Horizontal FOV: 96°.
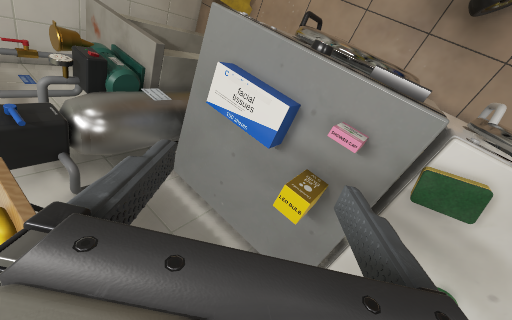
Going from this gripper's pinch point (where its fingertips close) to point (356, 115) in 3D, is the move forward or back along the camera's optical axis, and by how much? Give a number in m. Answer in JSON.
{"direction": "forward", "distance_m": 0.316}

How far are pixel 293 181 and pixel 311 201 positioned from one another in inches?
2.29

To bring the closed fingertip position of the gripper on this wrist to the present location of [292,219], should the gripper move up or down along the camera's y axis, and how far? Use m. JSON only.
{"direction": "down", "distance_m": 0.113}

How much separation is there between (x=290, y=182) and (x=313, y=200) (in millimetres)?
59

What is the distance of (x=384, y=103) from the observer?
43.5 cm

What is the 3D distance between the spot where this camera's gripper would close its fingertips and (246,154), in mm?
507

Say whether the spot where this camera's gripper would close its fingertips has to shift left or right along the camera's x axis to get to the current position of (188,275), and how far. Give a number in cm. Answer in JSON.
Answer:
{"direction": "left", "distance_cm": 1.8}

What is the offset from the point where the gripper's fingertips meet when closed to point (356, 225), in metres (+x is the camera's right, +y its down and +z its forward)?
(0.053, 0.025, -0.025)

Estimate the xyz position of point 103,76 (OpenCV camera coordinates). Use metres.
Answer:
(-0.534, -0.292, 0.810)

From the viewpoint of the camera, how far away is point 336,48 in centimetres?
62.5

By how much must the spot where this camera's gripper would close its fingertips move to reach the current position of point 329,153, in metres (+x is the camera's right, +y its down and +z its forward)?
(0.163, -0.026, 0.367)

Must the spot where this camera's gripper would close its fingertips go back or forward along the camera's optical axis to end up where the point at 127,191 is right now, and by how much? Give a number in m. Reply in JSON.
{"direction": "back", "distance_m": 0.060}

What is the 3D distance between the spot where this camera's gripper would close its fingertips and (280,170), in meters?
0.458

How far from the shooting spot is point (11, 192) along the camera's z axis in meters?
0.405

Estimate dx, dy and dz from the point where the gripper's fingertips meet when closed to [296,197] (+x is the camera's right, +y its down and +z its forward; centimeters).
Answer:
(7.9, 6.4, 31.0)

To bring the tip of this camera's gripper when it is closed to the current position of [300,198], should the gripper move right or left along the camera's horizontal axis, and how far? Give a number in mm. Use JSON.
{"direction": "right", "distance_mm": 86}

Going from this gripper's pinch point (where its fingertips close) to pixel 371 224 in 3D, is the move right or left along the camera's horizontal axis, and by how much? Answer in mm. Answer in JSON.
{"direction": "right", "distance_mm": 56}

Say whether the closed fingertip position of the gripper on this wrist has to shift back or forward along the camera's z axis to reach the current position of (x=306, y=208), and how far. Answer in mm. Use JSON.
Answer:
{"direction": "forward", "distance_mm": 303}

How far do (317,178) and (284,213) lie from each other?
121mm

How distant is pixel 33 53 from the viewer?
1.052 meters
